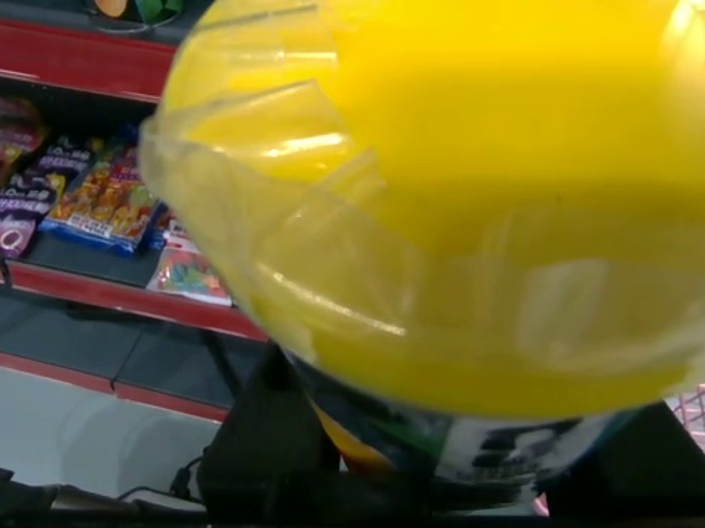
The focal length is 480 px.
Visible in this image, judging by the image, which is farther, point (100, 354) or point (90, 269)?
point (100, 354)

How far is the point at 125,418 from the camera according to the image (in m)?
1.121

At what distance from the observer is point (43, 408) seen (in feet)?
3.768

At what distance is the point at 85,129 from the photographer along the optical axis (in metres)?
0.900

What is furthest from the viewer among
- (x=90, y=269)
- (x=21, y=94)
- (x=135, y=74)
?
(x=21, y=94)

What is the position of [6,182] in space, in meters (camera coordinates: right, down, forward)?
(-0.566, -0.135, 0.852)

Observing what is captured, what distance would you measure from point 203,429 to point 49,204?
1.829ft

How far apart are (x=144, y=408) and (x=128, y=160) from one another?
58.5 cm

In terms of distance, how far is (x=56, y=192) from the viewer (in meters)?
0.819

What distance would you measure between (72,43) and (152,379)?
2.812 ft

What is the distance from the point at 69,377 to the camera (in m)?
1.121

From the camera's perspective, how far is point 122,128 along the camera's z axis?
86.9 cm

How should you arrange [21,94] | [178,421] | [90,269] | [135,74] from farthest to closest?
[178,421], [21,94], [90,269], [135,74]

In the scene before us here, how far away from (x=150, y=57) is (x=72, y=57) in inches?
2.42

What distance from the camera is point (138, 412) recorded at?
3.690ft

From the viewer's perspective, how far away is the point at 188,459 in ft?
3.516

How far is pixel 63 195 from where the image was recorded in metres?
0.797

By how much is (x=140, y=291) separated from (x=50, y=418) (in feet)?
2.036

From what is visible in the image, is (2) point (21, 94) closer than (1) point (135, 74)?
No

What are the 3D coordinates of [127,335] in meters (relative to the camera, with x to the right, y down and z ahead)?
(-0.499, 0.160, 1.135)

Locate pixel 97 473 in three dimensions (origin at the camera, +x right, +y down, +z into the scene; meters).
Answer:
(-0.534, 0.443, 1.077)

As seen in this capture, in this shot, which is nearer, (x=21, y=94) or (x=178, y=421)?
(x=21, y=94)

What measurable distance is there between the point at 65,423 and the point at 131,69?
1.029 metres
